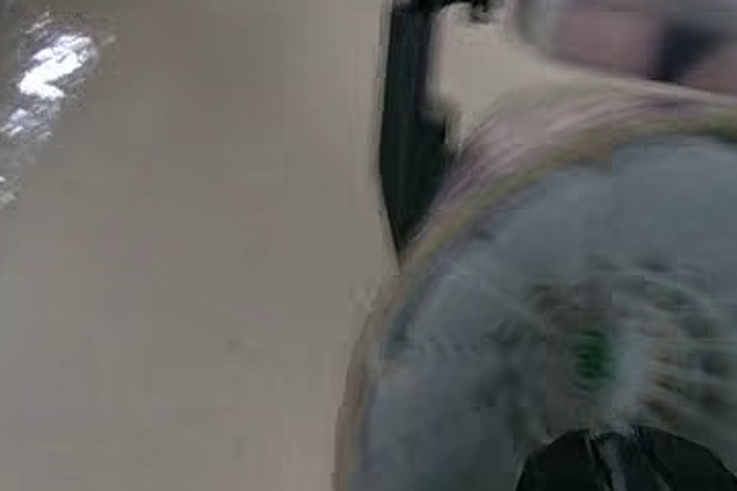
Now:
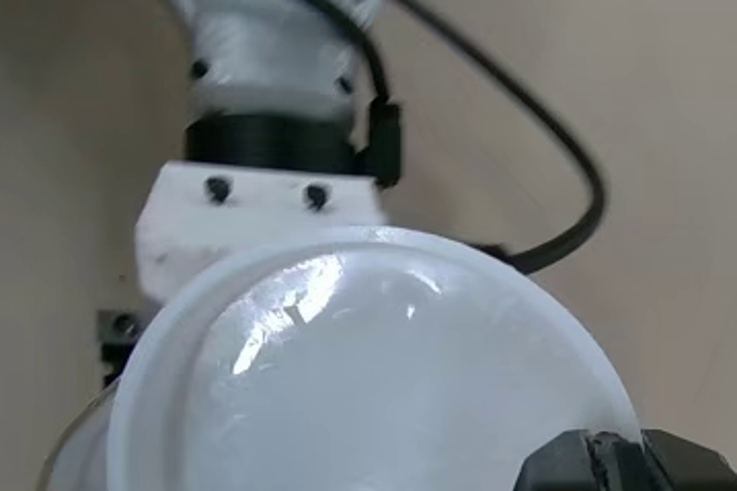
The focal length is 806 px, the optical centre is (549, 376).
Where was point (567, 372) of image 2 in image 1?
moved
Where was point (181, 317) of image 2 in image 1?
moved
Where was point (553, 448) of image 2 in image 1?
on the gripper
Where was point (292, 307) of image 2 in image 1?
moved
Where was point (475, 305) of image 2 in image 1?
moved
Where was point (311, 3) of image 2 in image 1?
moved
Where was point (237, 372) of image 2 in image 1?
moved
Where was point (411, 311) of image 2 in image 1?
moved
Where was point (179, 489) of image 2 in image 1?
moved
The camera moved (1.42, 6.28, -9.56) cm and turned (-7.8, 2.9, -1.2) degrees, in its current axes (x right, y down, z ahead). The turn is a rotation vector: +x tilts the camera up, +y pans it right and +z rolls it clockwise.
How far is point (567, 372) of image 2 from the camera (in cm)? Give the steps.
Match in image 1: it moved, so can't triangulate
Depth ≈ 10.9 cm
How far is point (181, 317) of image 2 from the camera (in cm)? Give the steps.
Match in image 1: it moved, so can't triangulate
Depth ≈ 10.3 cm
